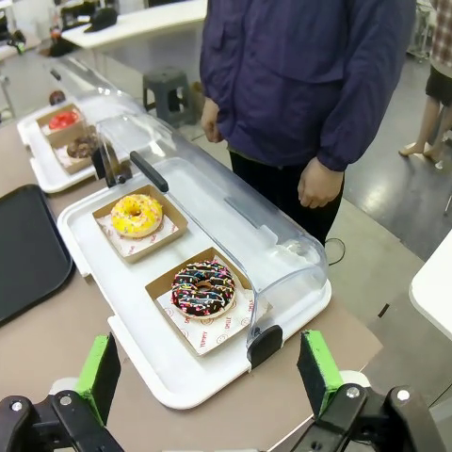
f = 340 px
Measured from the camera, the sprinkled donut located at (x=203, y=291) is 48.9 centimetres away.
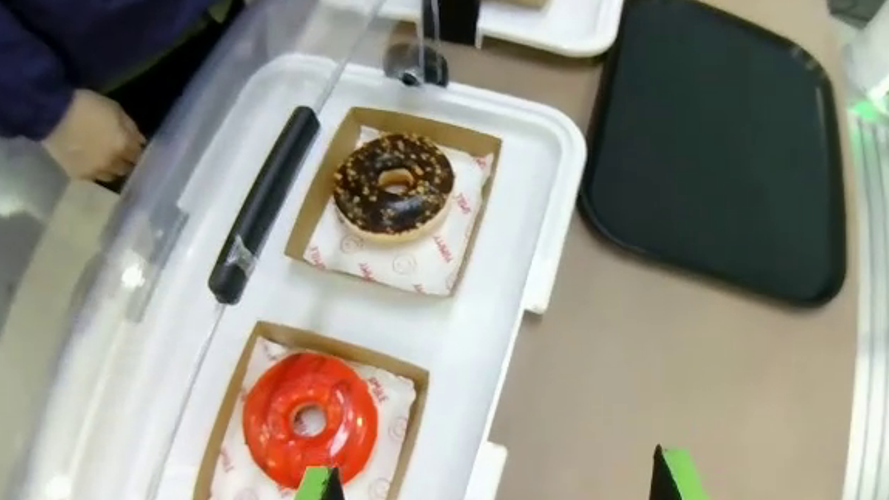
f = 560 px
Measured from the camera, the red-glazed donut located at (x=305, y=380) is 35.8 centimetres away.
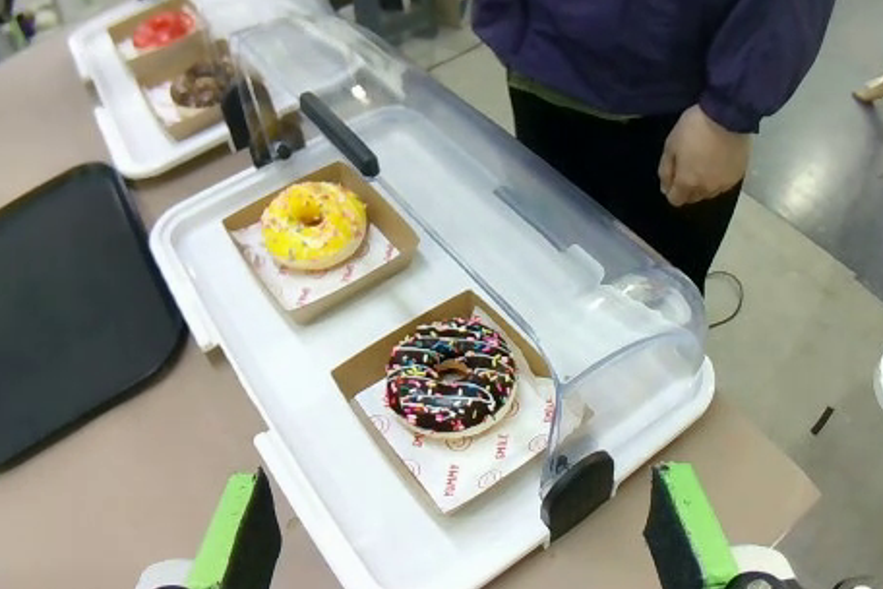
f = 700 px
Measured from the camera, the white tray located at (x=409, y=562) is 42.9 centimetres away.
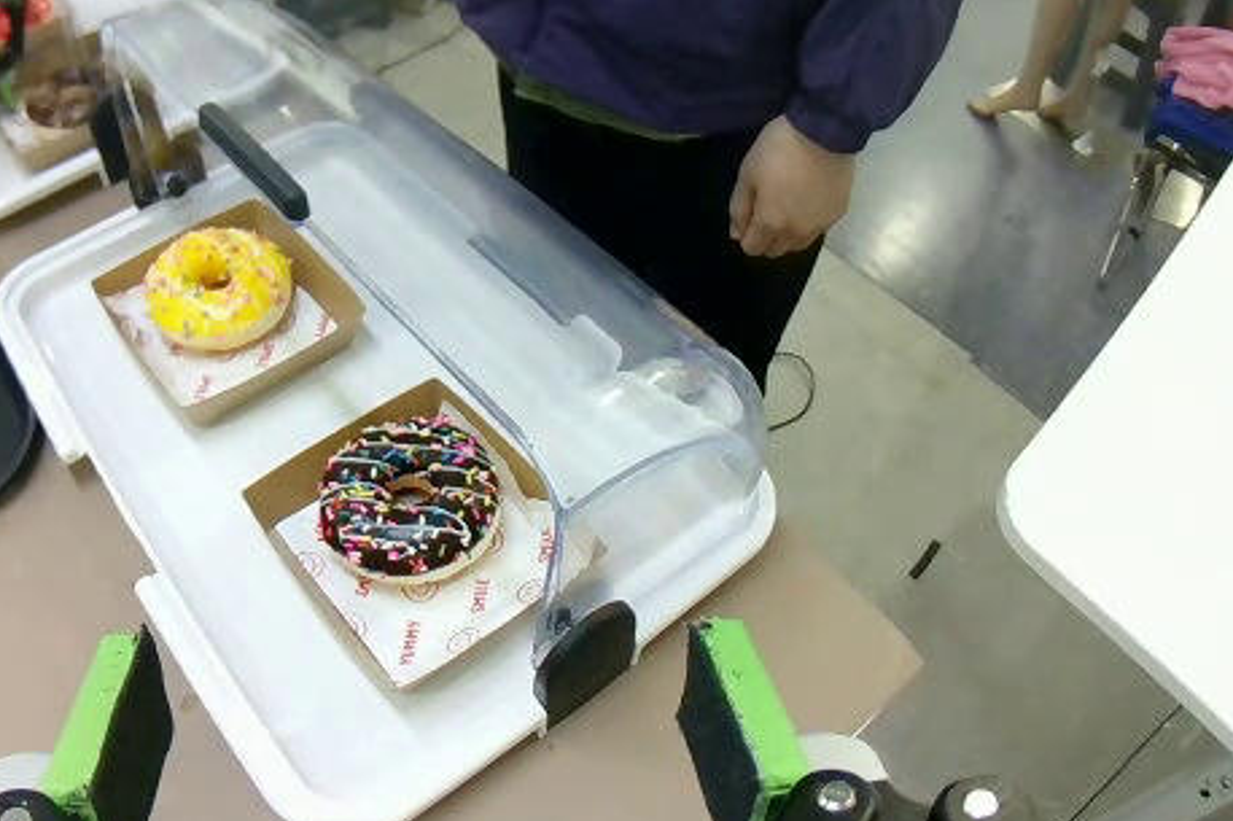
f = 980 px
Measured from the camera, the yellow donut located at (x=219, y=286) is 61.2 centimetres away.
